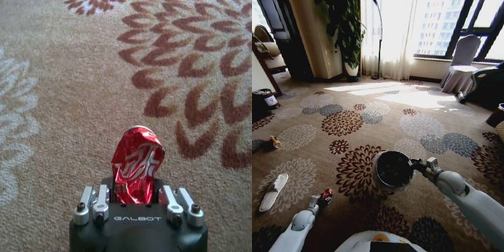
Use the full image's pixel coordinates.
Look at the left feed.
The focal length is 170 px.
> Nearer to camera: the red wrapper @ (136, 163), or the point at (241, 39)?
red wrapper @ (136, 163)
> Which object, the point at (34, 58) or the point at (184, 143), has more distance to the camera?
point at (34, 58)
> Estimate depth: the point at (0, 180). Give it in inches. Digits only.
9.4
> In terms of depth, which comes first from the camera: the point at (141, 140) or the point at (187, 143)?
point at (141, 140)
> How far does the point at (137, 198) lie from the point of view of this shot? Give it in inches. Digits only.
6.5
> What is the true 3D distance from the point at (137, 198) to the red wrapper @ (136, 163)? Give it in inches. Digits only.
1.0
